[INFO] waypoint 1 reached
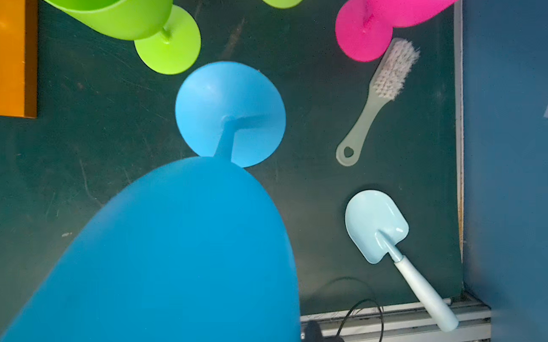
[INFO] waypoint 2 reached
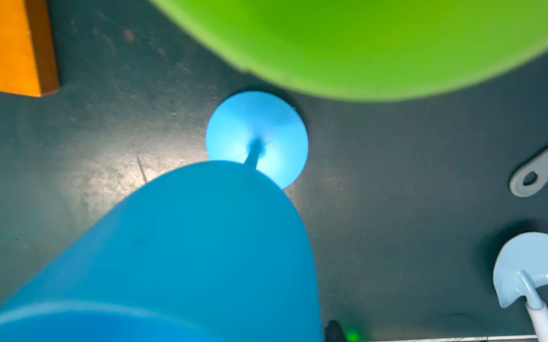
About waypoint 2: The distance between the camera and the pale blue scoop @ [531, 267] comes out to 27 cm.
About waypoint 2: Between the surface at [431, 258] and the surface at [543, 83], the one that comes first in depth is the surface at [543, 83].
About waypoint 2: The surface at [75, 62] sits 19 cm from the camera.
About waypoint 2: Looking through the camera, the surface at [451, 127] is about 22 cm away.
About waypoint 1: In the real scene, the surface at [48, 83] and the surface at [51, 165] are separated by 9 cm, point to point.
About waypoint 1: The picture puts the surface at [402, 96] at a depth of 37 cm.
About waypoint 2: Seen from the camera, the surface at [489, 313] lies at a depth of 30 cm.
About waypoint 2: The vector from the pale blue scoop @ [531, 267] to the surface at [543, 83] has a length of 18 cm.
